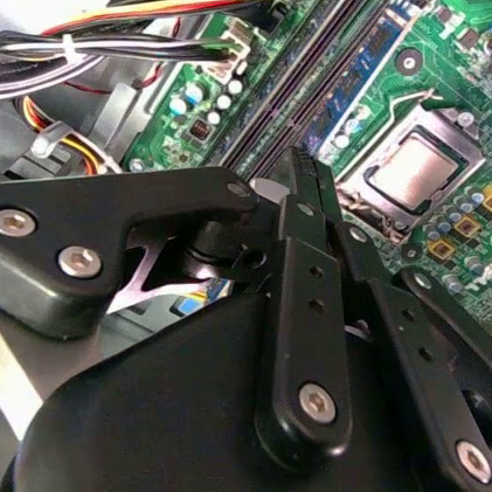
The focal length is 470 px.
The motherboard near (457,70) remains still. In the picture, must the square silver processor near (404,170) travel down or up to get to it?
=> up
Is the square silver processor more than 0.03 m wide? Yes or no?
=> yes
